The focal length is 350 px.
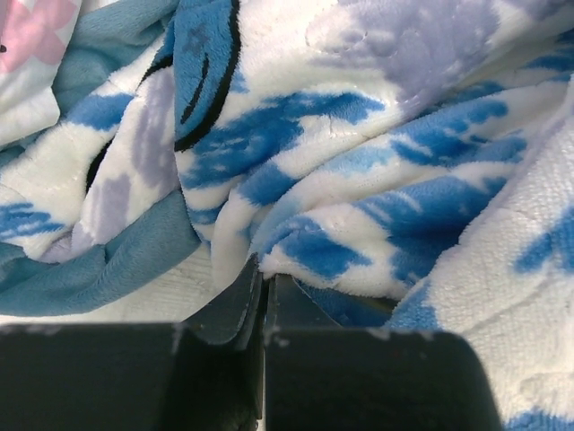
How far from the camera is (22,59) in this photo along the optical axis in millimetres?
139

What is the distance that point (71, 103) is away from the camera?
16.5 cm

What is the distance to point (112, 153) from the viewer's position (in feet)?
0.541

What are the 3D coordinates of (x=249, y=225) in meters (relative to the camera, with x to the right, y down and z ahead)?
(-0.015, 0.003, 0.146)

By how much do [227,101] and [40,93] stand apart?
3.52 inches

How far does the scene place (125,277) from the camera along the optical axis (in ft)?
0.562

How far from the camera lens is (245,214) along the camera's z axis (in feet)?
0.471

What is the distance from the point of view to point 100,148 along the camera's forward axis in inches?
6.62

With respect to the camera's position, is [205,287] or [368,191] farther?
[205,287]

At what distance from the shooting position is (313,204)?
0.123 m

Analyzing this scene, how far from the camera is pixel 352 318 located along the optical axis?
116mm

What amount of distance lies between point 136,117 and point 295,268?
0.343 ft

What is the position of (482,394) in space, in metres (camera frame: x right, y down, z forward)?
(0.017, 0.015, 0.030)

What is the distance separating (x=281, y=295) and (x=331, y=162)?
2.05 inches

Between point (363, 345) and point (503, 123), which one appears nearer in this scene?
point (363, 345)

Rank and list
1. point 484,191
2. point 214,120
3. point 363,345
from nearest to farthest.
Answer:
point 363,345, point 484,191, point 214,120

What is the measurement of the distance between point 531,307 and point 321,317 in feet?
0.159
